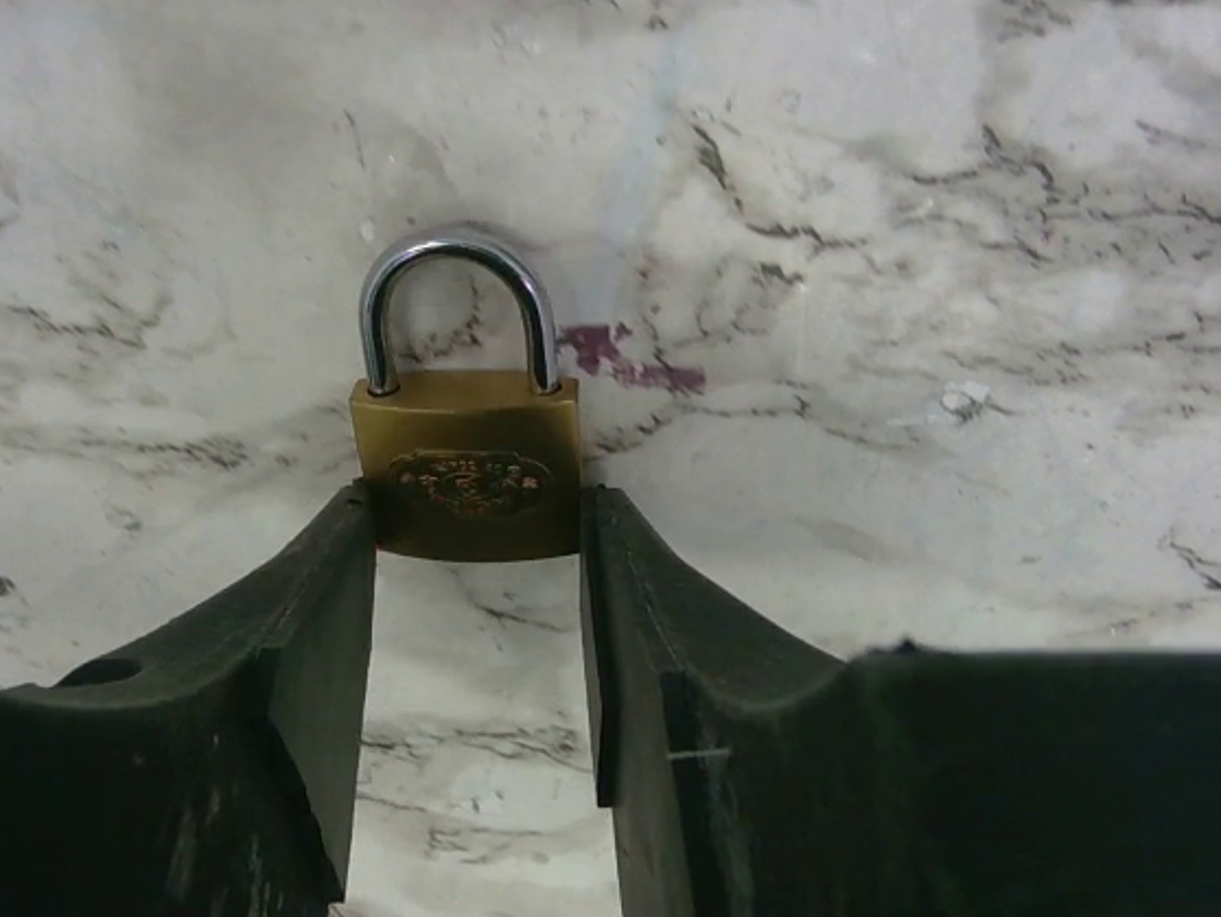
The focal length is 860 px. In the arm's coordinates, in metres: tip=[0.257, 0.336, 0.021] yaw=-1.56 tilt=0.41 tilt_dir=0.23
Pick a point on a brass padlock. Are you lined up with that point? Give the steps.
Brass padlock: pixel (469, 451)
Going straight down, the gripper lands at: (493, 510)
Gap right in the image ≈ -0.003 m
Gap up in the image ≈ 0.015 m
Image right, in the arm's axes = (cos(yaw), sin(yaw)) = (cos(-1.56), sin(-1.56)) = (0.011, -1.000)
Image up, in the arm's axes = (-sin(yaw), cos(yaw)) = (1.000, 0.011)
Move = gap right · image right + gap up · image up = -0.003 · (0.011, -1.000) + 0.015 · (1.000, 0.011) = (0.015, 0.003) m
New position = tip + move = (0.257, 0.336) + (0.015, 0.003) = (0.272, 0.339) m
Length of the move = √(0.015² + 0.003²) = 0.015 m
Lined up (within 0.02 m)? 0.015 < 0.02, so yes
